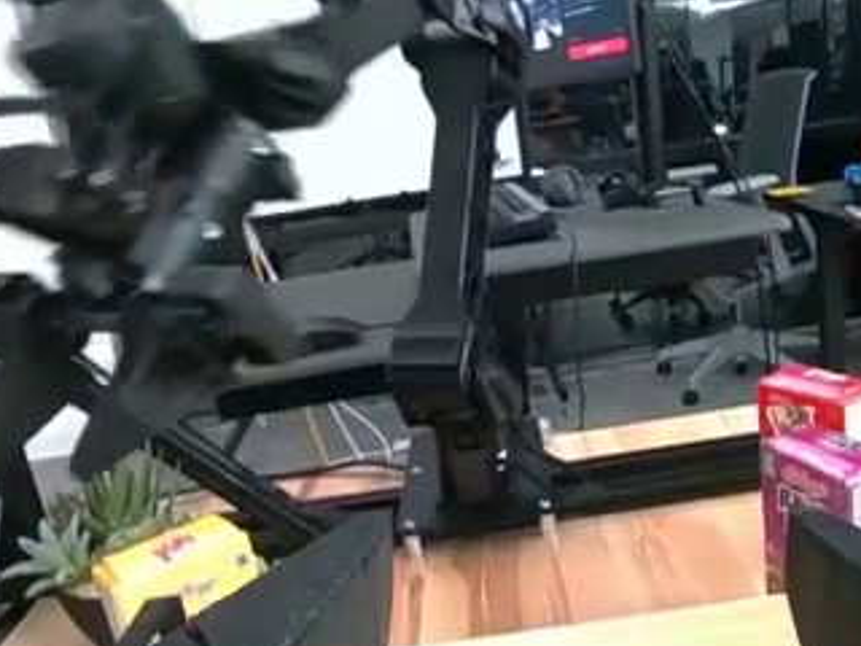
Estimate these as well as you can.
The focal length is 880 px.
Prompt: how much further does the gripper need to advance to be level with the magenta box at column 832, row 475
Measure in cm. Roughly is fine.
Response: 31 centimeters forward.

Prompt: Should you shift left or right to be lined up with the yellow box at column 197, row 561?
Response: left

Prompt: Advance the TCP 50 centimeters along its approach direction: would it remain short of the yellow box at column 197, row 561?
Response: Nope.

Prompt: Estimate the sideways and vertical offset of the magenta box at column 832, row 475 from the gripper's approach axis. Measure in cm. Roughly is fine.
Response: Shift 15 centimeters to the right and 14 centimeters down.

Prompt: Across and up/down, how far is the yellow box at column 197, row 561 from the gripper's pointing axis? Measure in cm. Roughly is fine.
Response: In the gripper frame, pointing the fingers straight at the yellow box at column 197, row 561 calls for a shift of 18 centimeters to the left and 18 centimeters down.

